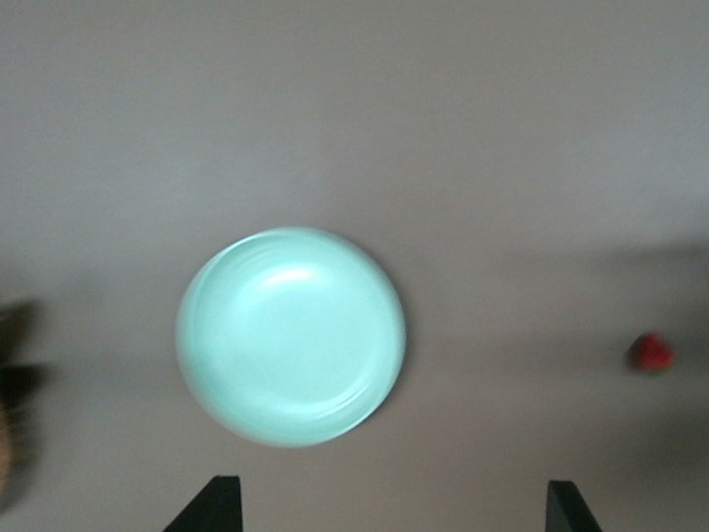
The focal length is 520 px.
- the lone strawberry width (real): 3.9 cm.
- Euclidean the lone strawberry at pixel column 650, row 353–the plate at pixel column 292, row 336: 34.0 cm.
